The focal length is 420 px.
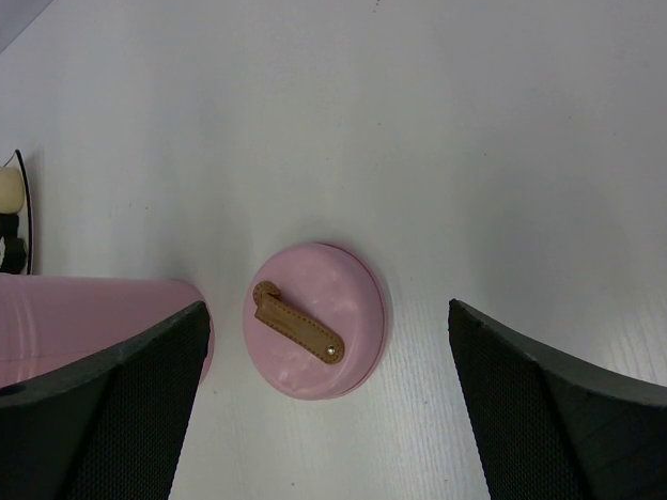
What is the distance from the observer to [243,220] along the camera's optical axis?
33.8 cm

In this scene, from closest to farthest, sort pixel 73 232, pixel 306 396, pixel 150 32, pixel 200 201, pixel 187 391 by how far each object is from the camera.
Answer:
pixel 187 391 < pixel 306 396 < pixel 200 201 < pixel 150 32 < pixel 73 232

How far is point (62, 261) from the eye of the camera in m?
0.480

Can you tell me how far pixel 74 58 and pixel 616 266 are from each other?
1.990 feet

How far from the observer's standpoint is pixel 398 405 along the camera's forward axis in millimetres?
257

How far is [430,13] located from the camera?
0.271 m

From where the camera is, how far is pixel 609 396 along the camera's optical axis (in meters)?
0.065

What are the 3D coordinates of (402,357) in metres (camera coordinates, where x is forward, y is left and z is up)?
(0.258, -0.043, -0.066)

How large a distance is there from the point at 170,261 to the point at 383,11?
0.887ft

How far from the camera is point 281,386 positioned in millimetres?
277

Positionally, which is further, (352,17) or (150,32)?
(150,32)

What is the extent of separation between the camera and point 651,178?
0.203 meters

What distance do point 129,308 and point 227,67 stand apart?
22.0cm

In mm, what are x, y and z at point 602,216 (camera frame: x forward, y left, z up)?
(211, -137, 17)

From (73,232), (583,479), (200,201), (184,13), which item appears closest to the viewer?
(583,479)

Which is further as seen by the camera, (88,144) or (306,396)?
(88,144)

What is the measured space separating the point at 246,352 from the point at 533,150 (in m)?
0.242

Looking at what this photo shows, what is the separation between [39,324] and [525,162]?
0.290m

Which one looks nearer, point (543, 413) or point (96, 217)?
point (543, 413)

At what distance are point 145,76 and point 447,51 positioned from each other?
31.8 cm

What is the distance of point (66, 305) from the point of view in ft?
0.834

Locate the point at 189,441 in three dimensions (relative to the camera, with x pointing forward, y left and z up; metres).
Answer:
(0.347, 0.121, -0.161)

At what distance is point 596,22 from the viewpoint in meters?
0.221
